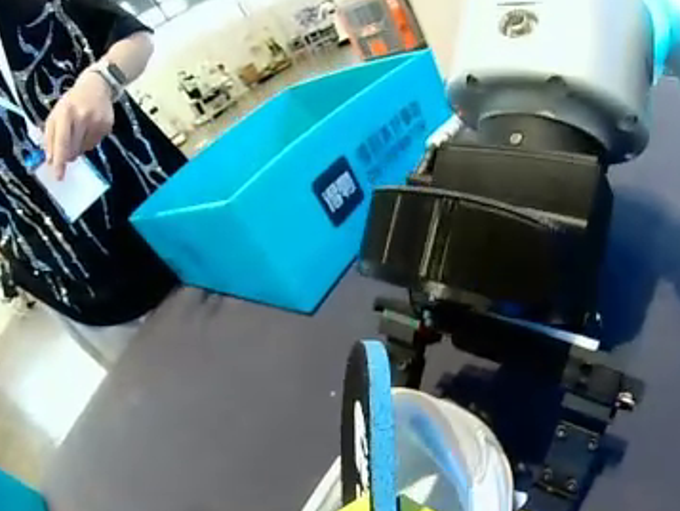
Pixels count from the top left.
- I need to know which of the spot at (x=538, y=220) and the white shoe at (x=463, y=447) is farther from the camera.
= white shoe at (x=463, y=447)
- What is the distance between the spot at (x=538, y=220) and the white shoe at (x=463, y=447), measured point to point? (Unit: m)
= 0.083
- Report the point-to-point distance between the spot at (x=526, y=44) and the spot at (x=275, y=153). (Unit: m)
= 0.596
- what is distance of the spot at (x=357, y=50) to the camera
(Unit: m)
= 3.949
